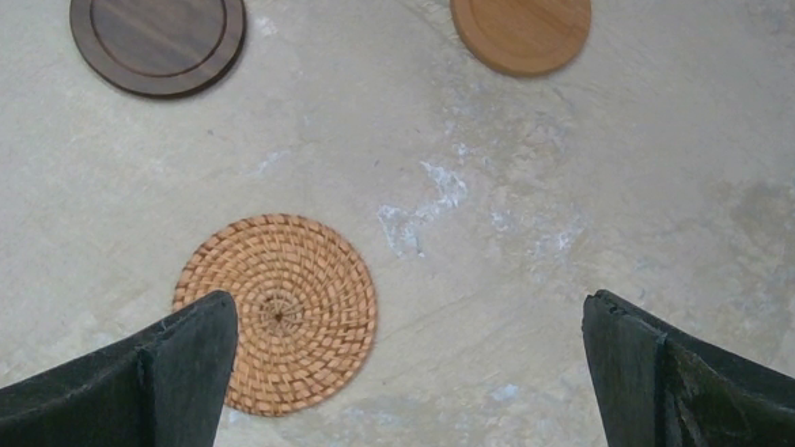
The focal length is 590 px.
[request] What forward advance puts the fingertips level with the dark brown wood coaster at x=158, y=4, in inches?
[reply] 8.6 in.
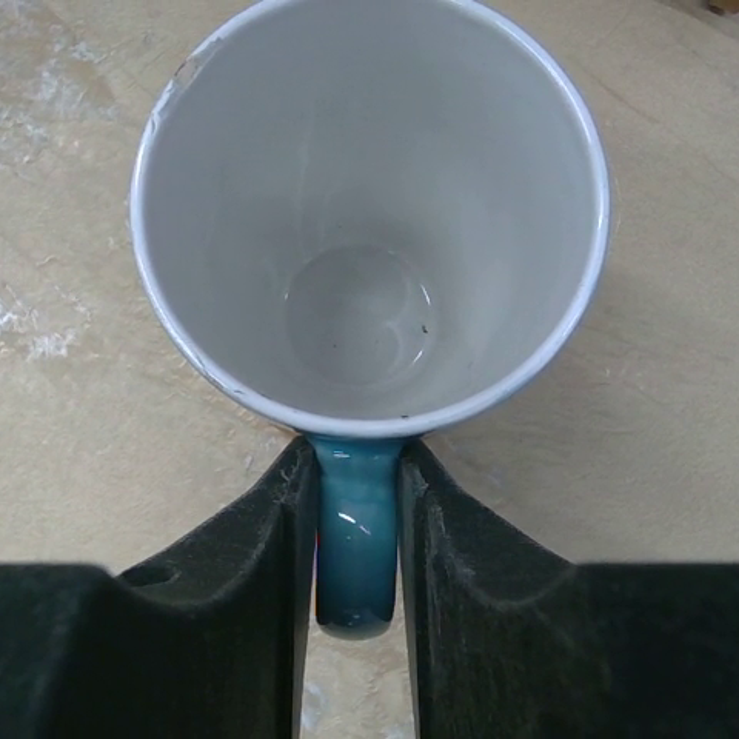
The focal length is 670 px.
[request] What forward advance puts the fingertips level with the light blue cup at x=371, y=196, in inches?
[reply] 2.8 in.
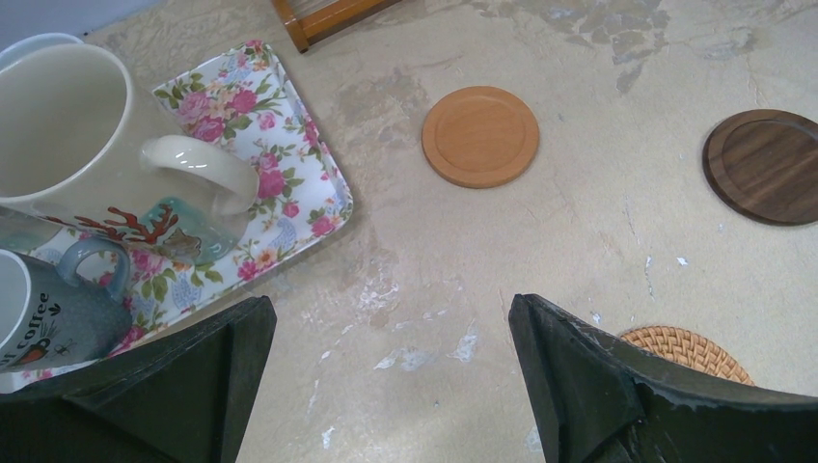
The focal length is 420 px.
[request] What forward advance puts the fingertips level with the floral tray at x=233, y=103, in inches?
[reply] 10.0 in.
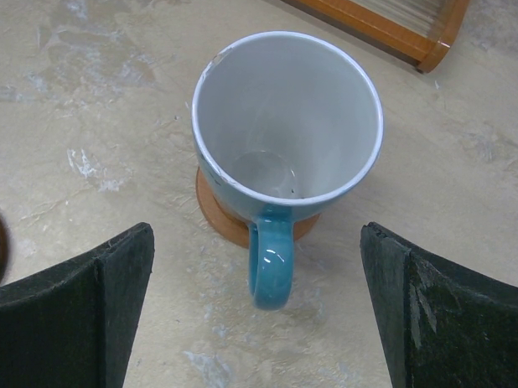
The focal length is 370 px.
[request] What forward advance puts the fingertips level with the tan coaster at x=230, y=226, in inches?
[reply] 2.0 in.
